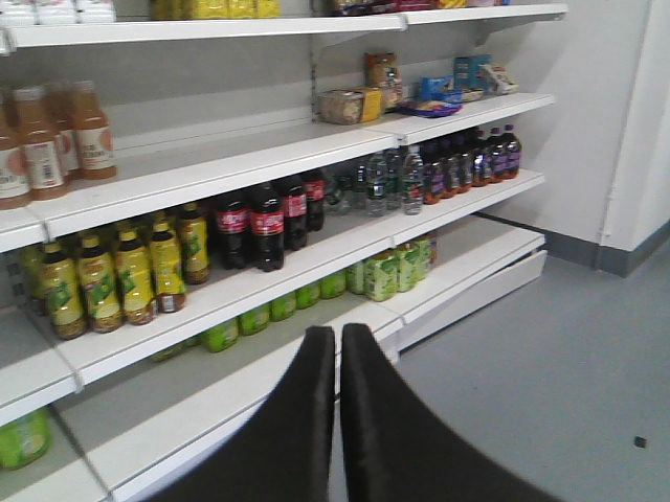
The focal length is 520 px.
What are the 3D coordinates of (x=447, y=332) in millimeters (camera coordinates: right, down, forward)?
(396, 337, 1789)

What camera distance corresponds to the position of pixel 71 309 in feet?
3.37

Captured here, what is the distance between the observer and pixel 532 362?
1.63m

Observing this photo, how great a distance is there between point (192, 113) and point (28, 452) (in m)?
0.81

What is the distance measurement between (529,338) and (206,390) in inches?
42.58

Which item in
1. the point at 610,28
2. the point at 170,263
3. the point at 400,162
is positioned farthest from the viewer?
the point at 610,28

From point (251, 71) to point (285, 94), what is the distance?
0.12 metres

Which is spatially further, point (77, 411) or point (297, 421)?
point (77, 411)

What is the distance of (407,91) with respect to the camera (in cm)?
189.4

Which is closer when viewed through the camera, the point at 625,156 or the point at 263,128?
the point at 263,128

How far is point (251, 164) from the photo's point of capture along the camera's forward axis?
1091 millimetres

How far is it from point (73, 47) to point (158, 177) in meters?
0.34

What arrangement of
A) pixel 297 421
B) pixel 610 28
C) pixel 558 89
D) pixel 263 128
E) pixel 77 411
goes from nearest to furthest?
pixel 297 421 < pixel 77 411 < pixel 263 128 < pixel 610 28 < pixel 558 89

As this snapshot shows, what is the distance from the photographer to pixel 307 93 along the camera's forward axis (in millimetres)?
1567

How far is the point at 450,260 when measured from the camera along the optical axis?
1.92 metres

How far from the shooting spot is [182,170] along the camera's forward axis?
1.05 meters

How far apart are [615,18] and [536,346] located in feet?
4.05

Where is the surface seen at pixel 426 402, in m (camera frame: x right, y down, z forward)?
(0.266, 0.476, 1.474)

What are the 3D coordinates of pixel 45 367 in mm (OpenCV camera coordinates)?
(-532, 246, 967)

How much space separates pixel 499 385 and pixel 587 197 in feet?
3.42

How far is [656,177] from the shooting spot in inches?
80.96

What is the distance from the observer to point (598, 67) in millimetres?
1991
